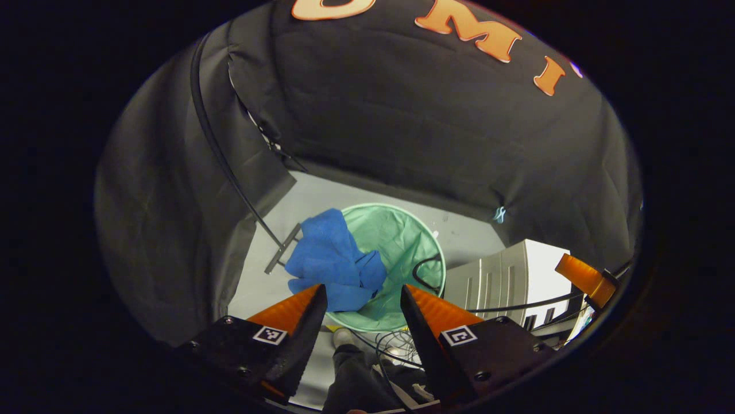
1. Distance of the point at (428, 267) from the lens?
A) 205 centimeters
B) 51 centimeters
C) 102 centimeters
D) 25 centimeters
B
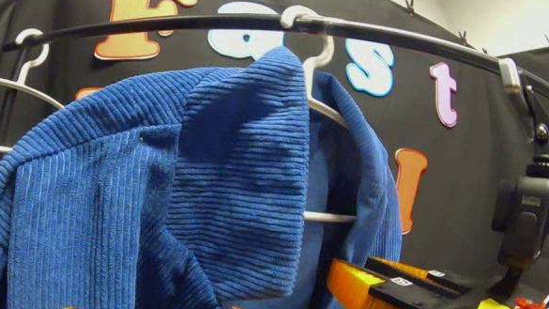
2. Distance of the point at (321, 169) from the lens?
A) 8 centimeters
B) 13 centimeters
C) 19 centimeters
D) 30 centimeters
D
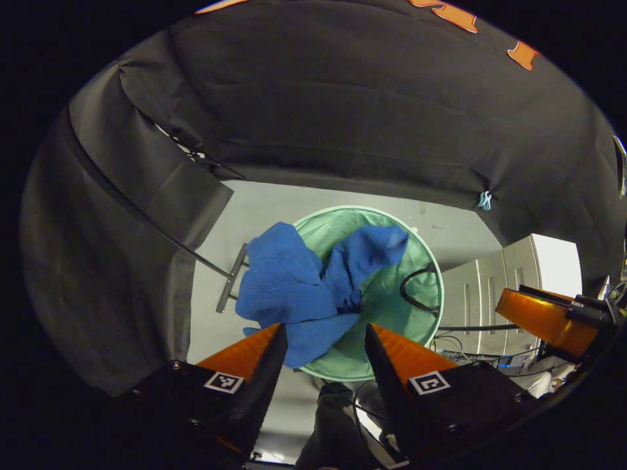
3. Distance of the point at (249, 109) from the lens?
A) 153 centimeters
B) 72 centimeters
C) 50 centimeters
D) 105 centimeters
C
